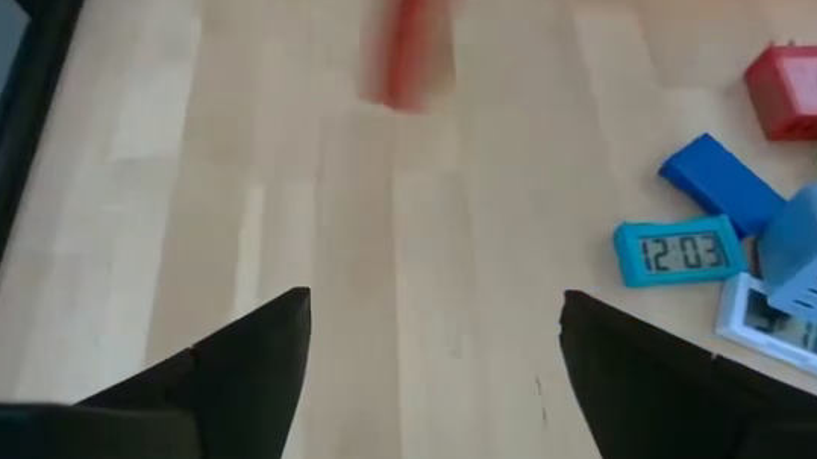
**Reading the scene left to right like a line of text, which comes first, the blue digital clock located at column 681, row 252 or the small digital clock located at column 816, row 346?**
the blue digital clock

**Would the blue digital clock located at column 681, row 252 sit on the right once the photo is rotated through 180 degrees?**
no

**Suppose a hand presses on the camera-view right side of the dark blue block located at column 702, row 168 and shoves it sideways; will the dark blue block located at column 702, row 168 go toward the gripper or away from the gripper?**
toward the gripper

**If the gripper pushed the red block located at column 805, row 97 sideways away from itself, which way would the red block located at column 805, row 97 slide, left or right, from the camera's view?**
right

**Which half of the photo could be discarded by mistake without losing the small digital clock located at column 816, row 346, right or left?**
left

